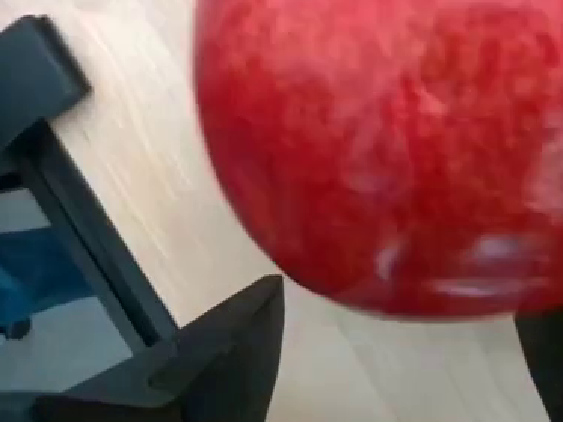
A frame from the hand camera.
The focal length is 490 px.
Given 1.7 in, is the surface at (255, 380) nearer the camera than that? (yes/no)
no
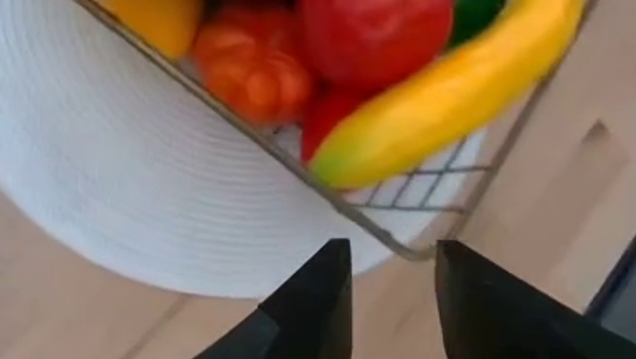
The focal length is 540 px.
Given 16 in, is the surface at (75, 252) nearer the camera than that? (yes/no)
yes
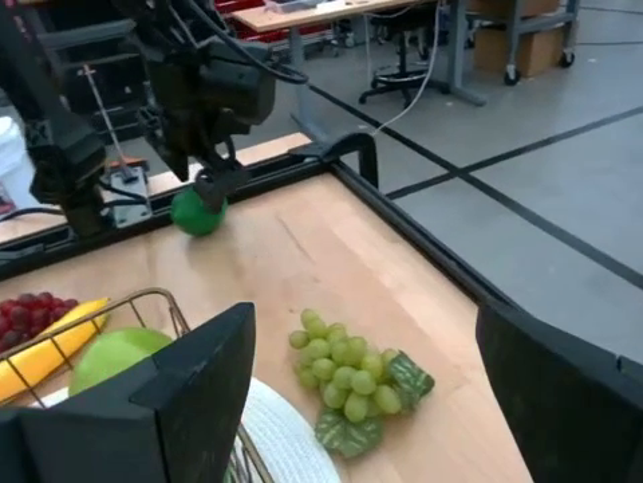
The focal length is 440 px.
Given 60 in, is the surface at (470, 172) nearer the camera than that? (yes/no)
no
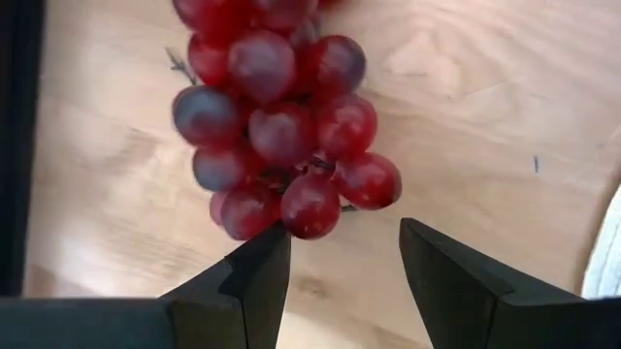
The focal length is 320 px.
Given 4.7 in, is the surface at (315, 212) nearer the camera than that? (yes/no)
yes
